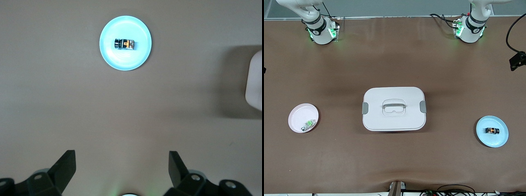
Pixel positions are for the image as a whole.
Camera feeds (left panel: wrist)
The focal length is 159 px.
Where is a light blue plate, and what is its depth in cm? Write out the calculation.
Location: (123, 62)
Edges: (125, 15), (125, 70)
Size in the image = 70 - 15 = 55 px
True size ≈ 18.7 cm
Depth = focal length * true size / size in the image = 159 * 18.7 / 55 = 54.1 cm
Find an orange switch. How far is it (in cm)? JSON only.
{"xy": [125, 43], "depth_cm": 54.0}
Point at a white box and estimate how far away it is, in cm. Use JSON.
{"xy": [256, 82], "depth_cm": 48.3}
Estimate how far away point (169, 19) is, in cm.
54.1
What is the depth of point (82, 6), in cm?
56.4
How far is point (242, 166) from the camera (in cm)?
61.3
